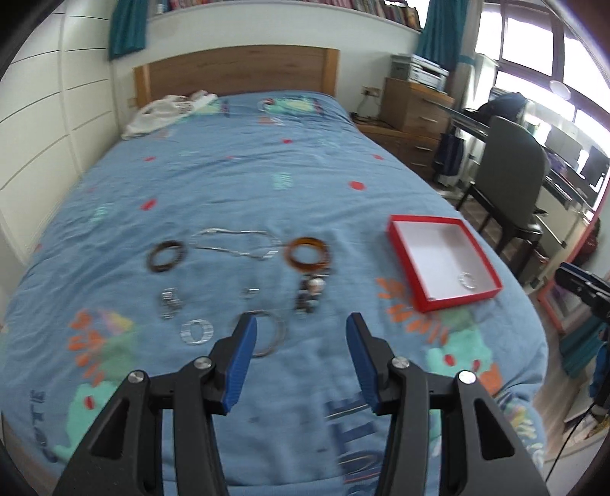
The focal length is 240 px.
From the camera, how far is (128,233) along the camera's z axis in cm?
40.5

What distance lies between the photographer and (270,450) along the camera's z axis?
199mm

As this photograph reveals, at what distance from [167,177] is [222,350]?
2.227 ft

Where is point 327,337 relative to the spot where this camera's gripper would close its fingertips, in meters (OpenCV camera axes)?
(0.035, 0.074, 0.176)

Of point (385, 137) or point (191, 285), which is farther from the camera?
point (385, 137)

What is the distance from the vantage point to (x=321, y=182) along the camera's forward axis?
603mm

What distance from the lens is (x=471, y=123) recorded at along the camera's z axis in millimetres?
1001

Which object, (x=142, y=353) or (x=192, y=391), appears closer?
(x=192, y=391)

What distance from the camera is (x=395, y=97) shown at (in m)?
1.446

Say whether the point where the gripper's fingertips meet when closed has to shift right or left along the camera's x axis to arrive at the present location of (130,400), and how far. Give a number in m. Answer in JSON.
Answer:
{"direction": "left", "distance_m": 0.056}

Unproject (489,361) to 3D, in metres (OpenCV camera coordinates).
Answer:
(0.309, 0.173, 0.264)

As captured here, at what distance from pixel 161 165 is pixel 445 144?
179.9 cm

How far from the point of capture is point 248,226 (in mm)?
446

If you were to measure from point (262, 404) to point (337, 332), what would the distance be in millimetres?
140

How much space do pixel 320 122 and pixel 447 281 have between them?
1092mm

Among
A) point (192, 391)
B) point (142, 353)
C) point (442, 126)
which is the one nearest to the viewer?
point (192, 391)

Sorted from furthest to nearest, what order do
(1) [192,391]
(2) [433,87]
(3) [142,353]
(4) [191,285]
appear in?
(2) [433,87] > (4) [191,285] > (3) [142,353] > (1) [192,391]

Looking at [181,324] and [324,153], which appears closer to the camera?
[181,324]

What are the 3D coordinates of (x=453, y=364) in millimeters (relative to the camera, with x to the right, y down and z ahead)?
(228, 162, 273)

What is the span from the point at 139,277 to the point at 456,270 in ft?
1.998

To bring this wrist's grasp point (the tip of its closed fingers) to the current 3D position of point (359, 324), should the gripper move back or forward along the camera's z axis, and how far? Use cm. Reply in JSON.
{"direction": "back", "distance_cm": 2.6}

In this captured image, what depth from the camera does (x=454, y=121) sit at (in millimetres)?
1172

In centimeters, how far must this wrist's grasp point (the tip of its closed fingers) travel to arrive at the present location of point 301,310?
20.5

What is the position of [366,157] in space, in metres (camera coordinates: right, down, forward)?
(0.239, -0.369, 0.790)

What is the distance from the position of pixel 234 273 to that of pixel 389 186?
50.4cm

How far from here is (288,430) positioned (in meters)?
0.218

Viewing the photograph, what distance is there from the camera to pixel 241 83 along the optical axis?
133.1 centimetres
